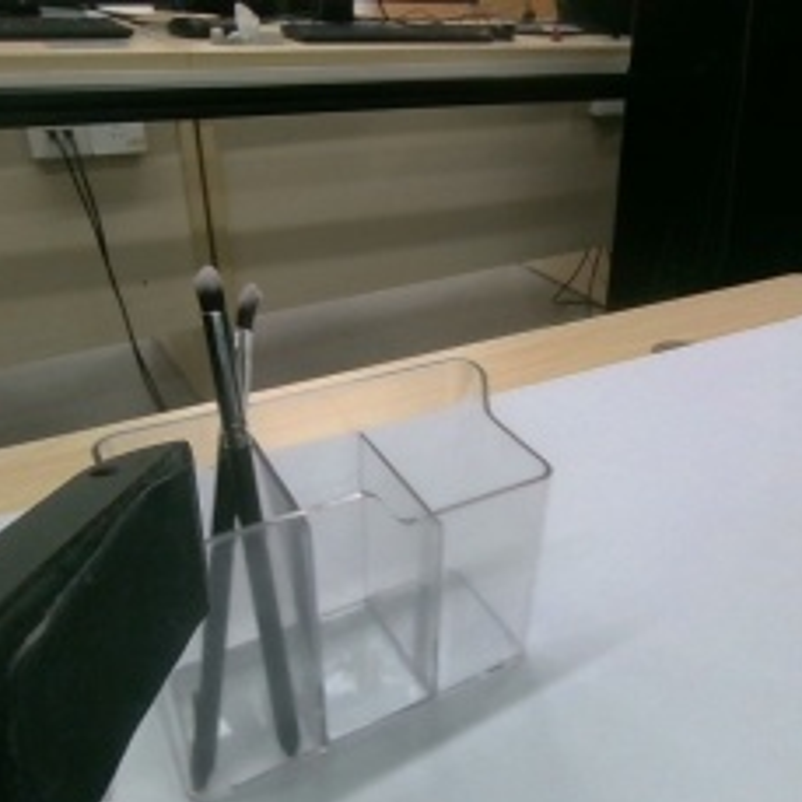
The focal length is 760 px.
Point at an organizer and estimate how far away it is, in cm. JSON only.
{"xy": [393, 544], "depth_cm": 22.2}
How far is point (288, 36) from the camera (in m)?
1.489
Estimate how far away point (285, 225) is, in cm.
152.4
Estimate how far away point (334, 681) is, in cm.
23.7
